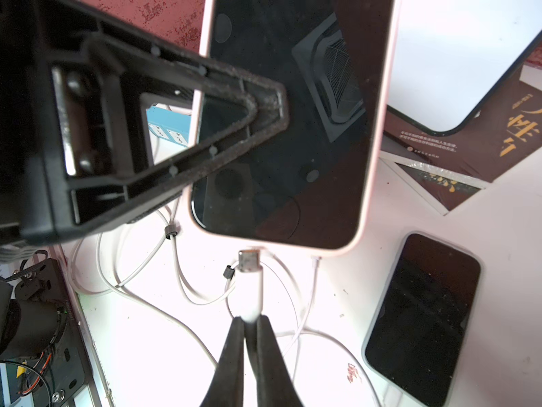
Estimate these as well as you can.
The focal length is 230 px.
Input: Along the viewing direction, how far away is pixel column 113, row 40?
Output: 61 mm
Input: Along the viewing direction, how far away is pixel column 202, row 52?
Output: 82 mm
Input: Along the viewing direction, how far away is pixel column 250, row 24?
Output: 85 mm
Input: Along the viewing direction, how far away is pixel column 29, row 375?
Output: 260 mm
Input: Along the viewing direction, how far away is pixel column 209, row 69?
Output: 77 mm
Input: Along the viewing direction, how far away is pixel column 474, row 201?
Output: 303 mm
